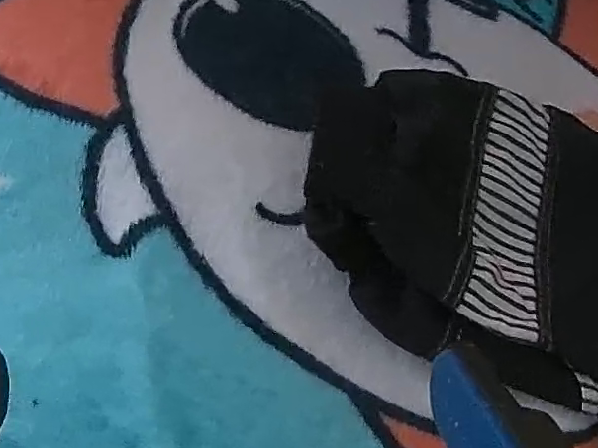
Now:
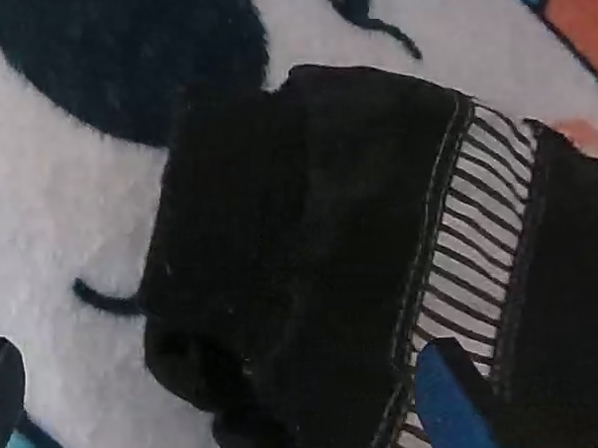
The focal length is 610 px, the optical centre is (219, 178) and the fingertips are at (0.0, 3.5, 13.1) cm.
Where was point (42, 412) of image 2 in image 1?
[235, 285]
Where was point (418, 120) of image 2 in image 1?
[459, 97]
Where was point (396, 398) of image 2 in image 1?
[465, 255]
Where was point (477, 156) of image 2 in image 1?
[504, 121]
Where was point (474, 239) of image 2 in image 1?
[509, 172]
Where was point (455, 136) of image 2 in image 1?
[487, 108]
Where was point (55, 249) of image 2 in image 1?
[242, 187]
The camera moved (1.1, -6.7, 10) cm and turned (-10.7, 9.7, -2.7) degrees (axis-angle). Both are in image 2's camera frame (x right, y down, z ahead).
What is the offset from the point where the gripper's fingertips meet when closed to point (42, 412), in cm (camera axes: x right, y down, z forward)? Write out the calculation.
In image 1: (235, 285)
Lens distortion: too large to triangulate
Estimated depth ≈ 15.3 cm
Right of the camera ≈ -4.9 cm
Down from the camera ≈ 6.4 cm
Offset = (right, down, depth) - fingertips = (-4.9, 6.4, 15.3) - (0.0, 3.5, 13.1) = (-4.9, 2.9, 2.2) cm
Between the fingers? no
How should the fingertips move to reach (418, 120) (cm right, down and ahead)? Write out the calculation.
In image 1: (459, 97)
Lens distortion: noticeable, but triangulation still works here
With the camera's turn undone = (459, 97) rotated by (10.7, -9.7, 2.7) degrees = (359, -7)
Disparity in y = -7 - 120 = -127 px
Pixels from centre = -7 - 178 = -185 px
Depth = (focal length * move down - pixels from centre * move ahead) / disparity = (610 * (-6.7) - (-185) * 10) / (-127) = (-4087 - (-1850)) / (-127) = -2237 / (-127) = 17.6 cm
Right of the camera ≈ 6.0 cm
Down from the camera ≈ -1.8 cm
Offset = (right, down, depth) - fingertips = (6.0, -1.8, 17.6) - (0.0, 3.5, 13.1) = (6.0, -5.3, 4.5) cm
Between the fingers? no
